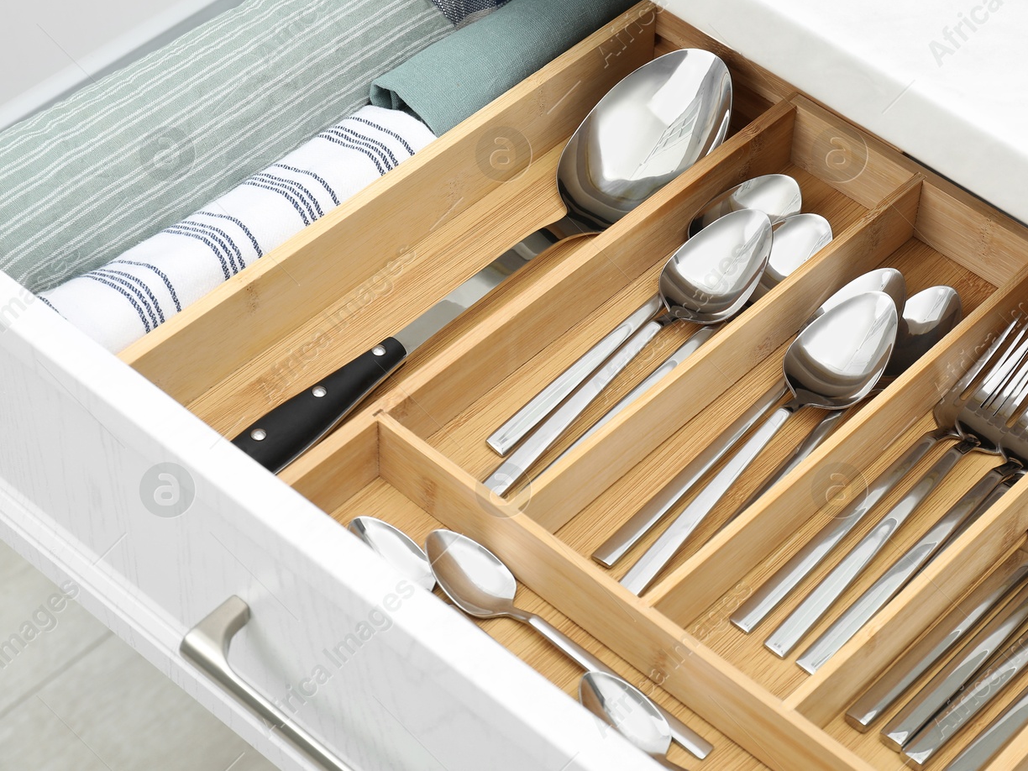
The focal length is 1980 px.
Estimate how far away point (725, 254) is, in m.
0.83
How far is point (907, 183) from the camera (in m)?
0.86
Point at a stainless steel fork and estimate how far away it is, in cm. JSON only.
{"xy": [980, 425], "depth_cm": 81.1}
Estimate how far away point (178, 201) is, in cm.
83.4
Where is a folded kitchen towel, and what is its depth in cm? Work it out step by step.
Location: (234, 227)
Opposite edges: (76, 324), (414, 119)
Size in the image = sqrt((414 - 76)^2 + (324 - 119)^2) = 395 px
Actual size: about 16.1 cm
Distance from the camera = focal length * actual size / size in the image = 1980 * 16.1 / 395 = 80.7 cm
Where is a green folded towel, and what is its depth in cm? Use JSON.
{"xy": [500, 49], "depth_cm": 87.1}
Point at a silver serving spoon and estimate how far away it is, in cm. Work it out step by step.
Location: (591, 199)
Opposite edges: (257, 461), (725, 65)
Size in the image = sqrt((725 - 257)^2 + (461 - 65)^2) = 613 px
Actual size: about 26.7 cm
Distance from the camera = focal length * actual size / size in the image = 1980 * 26.7 / 613 = 86.2 cm
